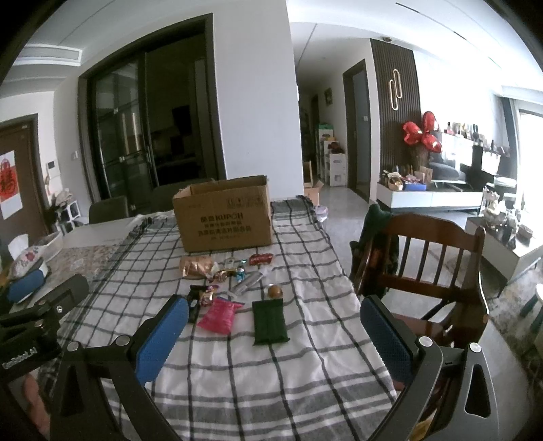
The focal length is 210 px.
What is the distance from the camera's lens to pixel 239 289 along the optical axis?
366 mm

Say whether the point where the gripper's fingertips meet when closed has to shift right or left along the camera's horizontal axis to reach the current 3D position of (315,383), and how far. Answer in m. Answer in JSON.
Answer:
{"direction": "right", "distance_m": 0.048}

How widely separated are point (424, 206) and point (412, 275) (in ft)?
3.998

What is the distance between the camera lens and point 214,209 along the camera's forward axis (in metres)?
0.464

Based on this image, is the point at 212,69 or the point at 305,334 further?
the point at 212,69

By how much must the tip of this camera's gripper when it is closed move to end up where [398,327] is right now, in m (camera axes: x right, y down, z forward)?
(0.050, 0.002, -0.060)

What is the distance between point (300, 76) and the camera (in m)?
3.453

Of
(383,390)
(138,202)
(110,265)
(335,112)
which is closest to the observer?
(383,390)

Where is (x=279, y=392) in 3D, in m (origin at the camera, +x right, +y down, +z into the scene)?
(0.006, 0.192, 0.199)

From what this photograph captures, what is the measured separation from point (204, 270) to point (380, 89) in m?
2.669

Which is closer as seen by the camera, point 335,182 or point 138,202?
point 138,202

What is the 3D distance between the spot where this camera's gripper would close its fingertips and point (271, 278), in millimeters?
283

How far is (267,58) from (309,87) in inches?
136.67

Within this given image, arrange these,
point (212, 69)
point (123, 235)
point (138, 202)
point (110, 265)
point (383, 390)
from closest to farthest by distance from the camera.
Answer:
point (383, 390)
point (110, 265)
point (123, 235)
point (212, 69)
point (138, 202)

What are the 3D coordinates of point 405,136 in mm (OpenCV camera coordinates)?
(1605, -1201, 2015)

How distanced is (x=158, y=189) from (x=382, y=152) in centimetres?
241.3

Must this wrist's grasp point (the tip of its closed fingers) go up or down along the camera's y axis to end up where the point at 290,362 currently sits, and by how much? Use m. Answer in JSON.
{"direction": "down", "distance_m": 0.134}

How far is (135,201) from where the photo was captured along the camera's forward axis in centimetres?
173.3

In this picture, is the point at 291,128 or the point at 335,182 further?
the point at 335,182

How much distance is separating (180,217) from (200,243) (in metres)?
0.083

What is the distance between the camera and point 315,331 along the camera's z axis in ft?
0.931

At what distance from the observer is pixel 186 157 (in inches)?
64.60

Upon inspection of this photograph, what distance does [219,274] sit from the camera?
0.403 m

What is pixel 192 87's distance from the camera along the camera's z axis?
1.368 metres

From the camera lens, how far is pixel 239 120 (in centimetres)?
137.0

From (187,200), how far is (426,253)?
61.7cm

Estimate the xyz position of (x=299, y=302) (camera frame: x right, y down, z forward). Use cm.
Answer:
(4.0, 11.4, 33.1)
